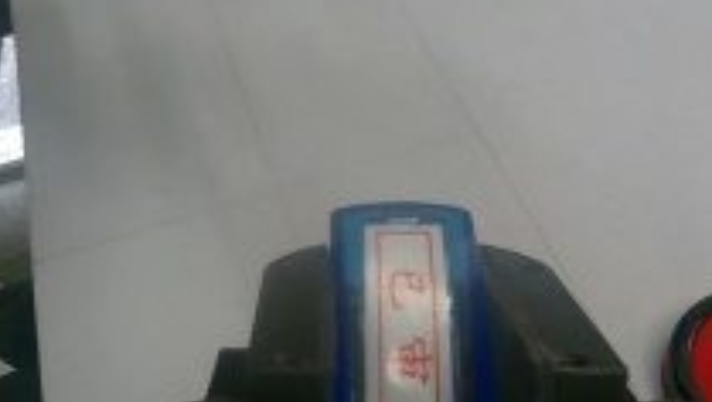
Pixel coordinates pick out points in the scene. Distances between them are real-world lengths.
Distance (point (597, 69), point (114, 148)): 23 centimetres
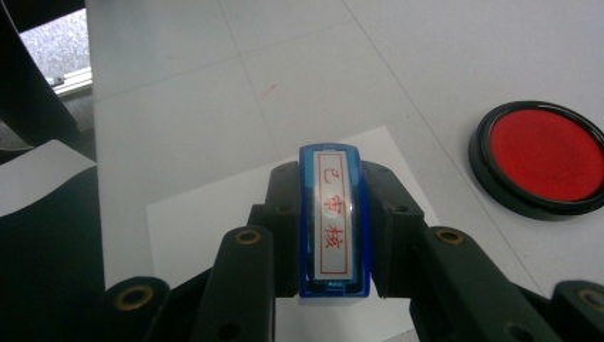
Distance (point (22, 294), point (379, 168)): 20 centimetres
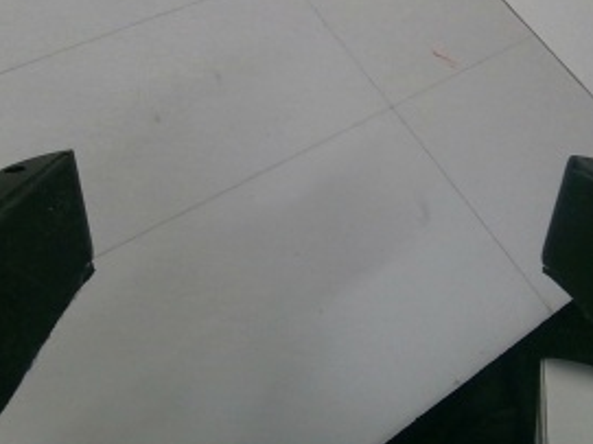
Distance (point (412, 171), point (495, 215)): 4 centimetres
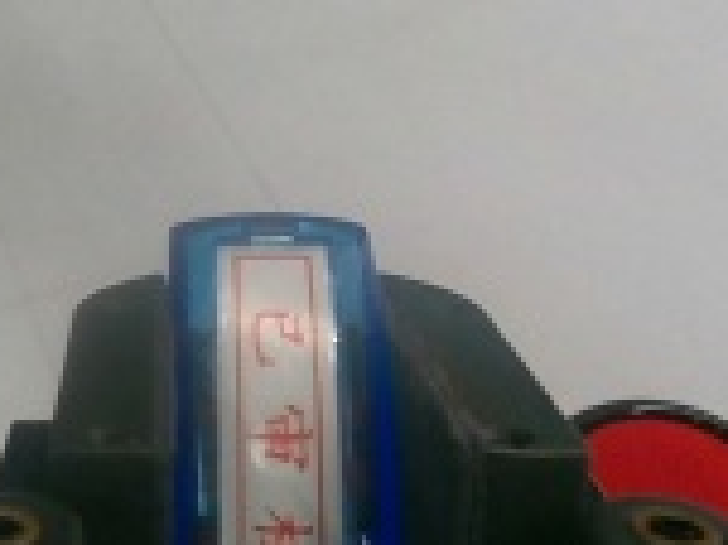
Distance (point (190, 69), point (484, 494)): 36 centimetres
